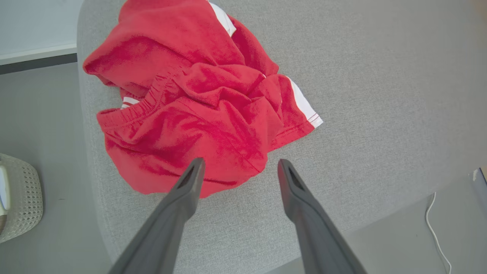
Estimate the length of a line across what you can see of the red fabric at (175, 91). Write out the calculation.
Physical size ≈ 19.1 cm
Opposite edges: (118, 20), (247, 179)
Size in pixels = √((247 - 118)² + (179 - 20)²) = 205 px
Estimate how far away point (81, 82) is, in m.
0.24
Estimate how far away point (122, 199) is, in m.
0.21
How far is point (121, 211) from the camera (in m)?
0.21
